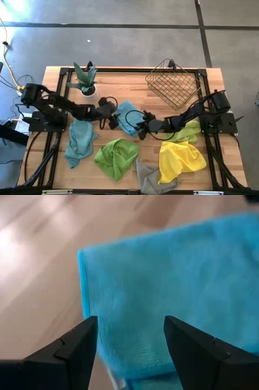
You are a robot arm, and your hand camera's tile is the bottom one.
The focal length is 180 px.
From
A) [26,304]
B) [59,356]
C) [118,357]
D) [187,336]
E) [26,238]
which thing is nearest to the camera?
[59,356]

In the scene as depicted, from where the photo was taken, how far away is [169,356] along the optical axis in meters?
0.132

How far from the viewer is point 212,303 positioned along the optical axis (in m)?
0.152

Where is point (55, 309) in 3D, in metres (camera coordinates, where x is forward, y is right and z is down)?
(0.152, -0.067, 0.015)

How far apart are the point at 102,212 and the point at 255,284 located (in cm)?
19.0

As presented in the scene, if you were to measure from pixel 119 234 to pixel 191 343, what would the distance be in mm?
162

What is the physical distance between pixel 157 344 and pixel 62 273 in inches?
4.48

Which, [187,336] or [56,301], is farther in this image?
[56,301]

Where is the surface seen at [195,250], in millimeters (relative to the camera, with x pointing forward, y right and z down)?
(186, 68, -43)

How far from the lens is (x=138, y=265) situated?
0.175 meters

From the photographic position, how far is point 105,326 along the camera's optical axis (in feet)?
0.470

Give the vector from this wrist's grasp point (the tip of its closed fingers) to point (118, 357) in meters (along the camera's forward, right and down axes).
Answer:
(0.021, -0.011, 0.029)

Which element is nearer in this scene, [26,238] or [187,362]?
[187,362]

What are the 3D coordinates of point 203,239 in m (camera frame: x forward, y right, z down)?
(0.192, 0.078, -0.056)

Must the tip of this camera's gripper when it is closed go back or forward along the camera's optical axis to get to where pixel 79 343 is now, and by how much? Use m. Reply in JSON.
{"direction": "back", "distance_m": 0.042}

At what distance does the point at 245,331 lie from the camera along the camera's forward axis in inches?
5.55

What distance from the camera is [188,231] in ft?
0.655

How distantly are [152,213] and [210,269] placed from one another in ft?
0.357

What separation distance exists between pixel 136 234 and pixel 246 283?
0.121 metres

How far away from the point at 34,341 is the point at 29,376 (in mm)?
119

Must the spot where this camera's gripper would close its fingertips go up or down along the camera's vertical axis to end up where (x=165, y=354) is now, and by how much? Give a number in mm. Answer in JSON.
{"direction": "down", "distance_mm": 26}

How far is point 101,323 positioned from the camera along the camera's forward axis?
14.5 cm

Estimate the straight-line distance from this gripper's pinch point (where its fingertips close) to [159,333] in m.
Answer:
0.041

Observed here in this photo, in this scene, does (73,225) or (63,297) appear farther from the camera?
(73,225)

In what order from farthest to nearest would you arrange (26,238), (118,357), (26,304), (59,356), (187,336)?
(26,238)
(26,304)
(118,357)
(187,336)
(59,356)

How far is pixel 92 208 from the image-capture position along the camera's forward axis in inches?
9.14

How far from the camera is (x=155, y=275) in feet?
0.556
